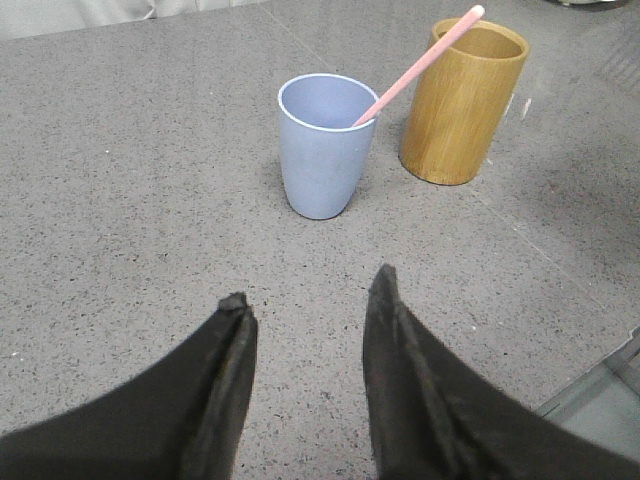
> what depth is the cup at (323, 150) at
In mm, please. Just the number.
358
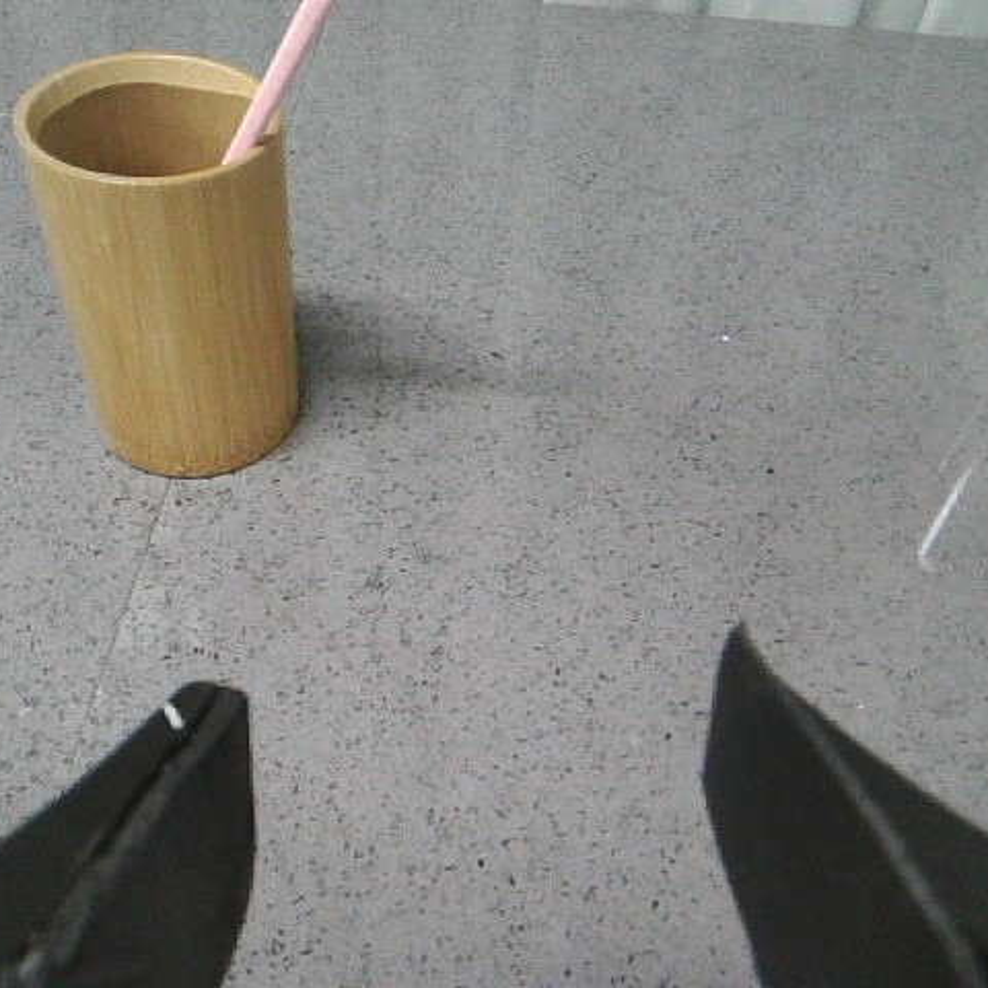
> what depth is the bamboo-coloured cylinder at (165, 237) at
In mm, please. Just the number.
311
